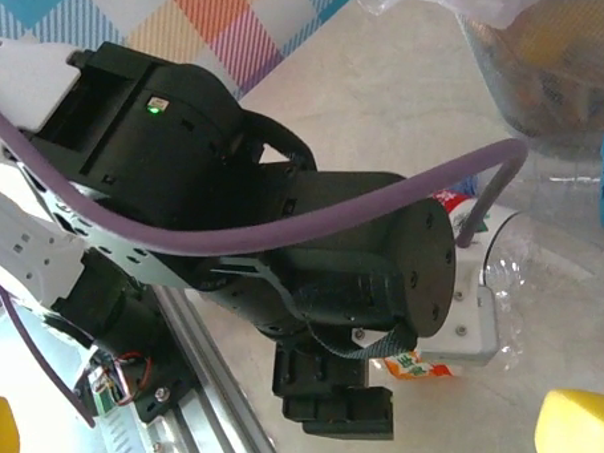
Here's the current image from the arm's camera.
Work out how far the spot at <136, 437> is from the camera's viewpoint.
Depth: 19.6 in.
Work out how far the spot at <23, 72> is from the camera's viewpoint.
Depth: 8.1 in.
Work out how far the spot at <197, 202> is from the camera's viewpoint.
Depth: 7.9 in.
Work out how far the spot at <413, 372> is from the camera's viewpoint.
Depth: 15.4 in.
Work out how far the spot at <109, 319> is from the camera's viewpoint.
Depth: 19.5 in.
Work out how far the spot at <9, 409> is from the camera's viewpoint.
Depth: 3.4 in.
